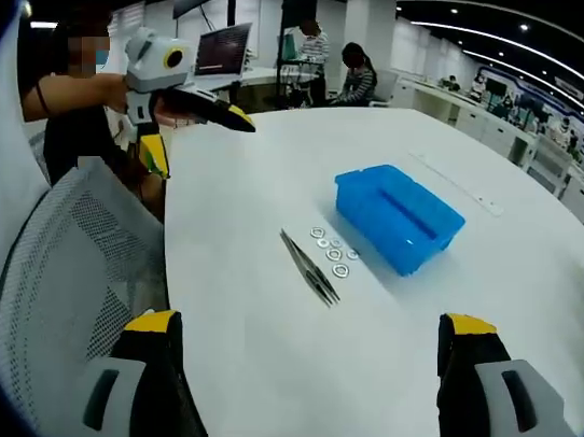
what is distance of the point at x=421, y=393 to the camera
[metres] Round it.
0.14 m
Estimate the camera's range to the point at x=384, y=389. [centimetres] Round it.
15 cm
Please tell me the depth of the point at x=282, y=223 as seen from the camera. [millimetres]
322 mm
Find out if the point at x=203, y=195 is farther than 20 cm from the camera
Yes
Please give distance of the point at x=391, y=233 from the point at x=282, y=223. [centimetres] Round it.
15 cm
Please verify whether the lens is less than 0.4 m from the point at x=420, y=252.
Yes
